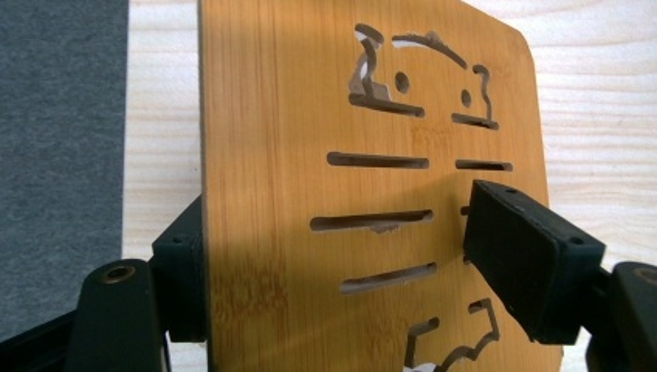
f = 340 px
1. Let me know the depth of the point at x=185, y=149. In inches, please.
around 5.4 inches
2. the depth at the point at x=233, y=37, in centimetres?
around 6.8 centimetres
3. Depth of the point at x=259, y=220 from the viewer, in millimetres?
around 69 millimetres
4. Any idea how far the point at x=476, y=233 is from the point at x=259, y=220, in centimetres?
around 6.1 centimetres
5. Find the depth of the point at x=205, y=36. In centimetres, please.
around 6.5 centimetres
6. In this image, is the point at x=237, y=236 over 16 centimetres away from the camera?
no
